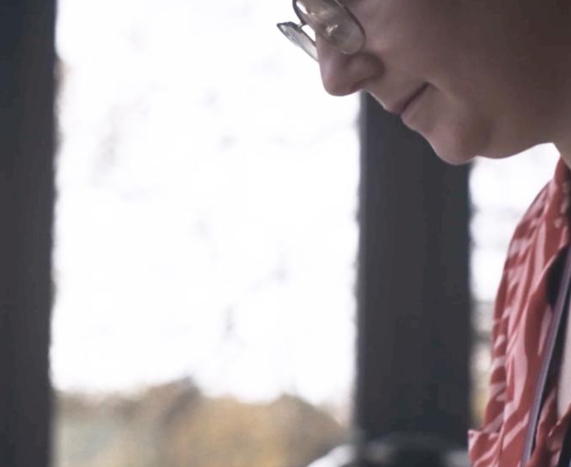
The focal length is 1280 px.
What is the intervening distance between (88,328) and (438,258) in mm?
588

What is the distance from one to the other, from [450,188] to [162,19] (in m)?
0.56

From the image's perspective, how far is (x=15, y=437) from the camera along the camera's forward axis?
2066 mm

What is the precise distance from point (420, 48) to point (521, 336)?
11.5 inches

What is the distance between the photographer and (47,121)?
6.93 feet

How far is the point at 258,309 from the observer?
2129 millimetres

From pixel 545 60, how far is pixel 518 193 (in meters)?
1.12

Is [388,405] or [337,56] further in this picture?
[388,405]

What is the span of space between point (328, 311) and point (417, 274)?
0.16 metres

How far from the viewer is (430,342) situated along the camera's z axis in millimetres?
2116

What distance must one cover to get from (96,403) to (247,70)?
2.01 ft

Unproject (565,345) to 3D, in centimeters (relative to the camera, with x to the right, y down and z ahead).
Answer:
(25, 10, 115)

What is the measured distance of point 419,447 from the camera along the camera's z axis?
2.08m

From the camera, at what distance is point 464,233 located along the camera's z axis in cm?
214

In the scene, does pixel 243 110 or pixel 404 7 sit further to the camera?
pixel 243 110

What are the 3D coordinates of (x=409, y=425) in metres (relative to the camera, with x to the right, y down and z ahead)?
(0.20, 0.31, 2.10)

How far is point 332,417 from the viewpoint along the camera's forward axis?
6.98ft

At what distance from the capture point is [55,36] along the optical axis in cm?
213

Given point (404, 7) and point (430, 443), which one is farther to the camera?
point (430, 443)

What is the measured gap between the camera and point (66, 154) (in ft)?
6.97

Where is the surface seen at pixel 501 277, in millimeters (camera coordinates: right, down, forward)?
(218, 45, 1303)
